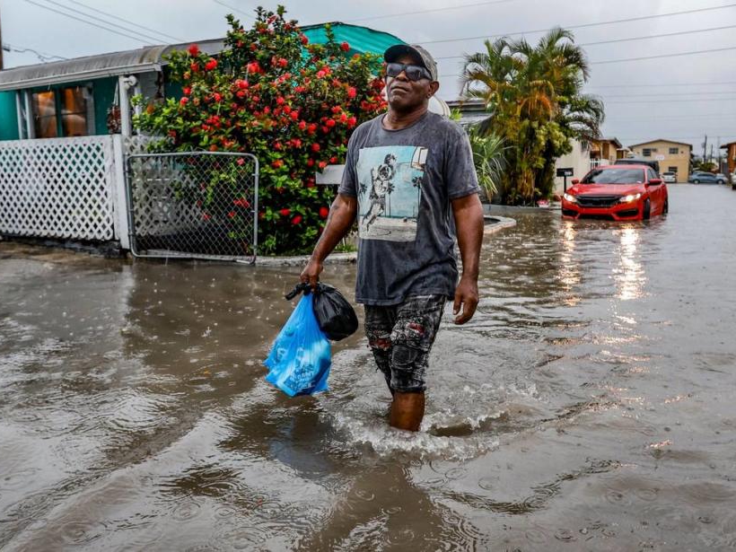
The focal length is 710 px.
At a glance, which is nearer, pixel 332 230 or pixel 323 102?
pixel 332 230

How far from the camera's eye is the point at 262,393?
4214 mm

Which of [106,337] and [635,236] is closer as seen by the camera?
[106,337]

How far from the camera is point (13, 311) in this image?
657 cm

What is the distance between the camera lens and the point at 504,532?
8.52 feet

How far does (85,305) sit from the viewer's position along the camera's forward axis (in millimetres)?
6775

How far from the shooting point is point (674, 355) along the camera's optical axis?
492 cm

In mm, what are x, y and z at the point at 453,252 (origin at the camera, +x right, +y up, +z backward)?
(417, 113, -3428)

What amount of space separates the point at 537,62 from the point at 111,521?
75.9 feet

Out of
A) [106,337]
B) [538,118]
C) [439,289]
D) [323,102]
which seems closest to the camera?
[439,289]

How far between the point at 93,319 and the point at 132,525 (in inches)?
151

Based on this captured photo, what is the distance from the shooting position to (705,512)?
8.86 feet

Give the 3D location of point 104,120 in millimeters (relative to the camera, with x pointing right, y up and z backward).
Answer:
(-5438, 3209, -14837)

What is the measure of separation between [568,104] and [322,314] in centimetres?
2426

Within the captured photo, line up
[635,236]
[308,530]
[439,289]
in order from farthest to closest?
[635,236] → [439,289] → [308,530]

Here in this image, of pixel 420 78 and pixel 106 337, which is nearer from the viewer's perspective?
pixel 420 78

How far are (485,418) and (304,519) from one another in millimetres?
1395

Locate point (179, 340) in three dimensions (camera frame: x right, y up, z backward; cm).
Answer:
(-144, -49, -545)

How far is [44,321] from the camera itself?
6.12 metres

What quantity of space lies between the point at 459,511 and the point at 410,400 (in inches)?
28.7

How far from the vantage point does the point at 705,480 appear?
117 inches

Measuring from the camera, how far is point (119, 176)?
973cm

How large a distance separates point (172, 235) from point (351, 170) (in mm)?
6878
